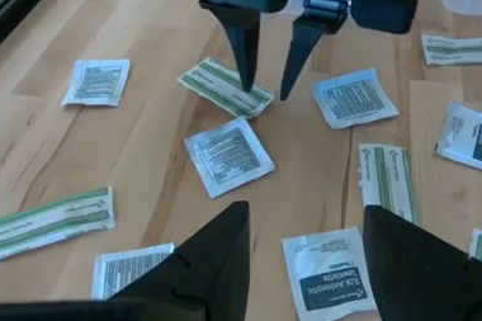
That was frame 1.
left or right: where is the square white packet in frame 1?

right

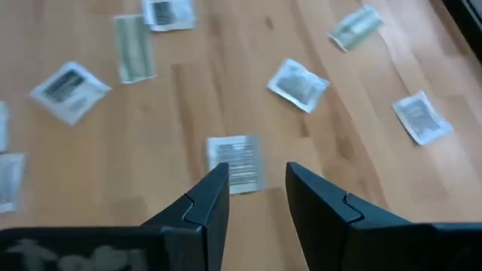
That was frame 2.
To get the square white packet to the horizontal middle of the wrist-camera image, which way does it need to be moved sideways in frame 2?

right

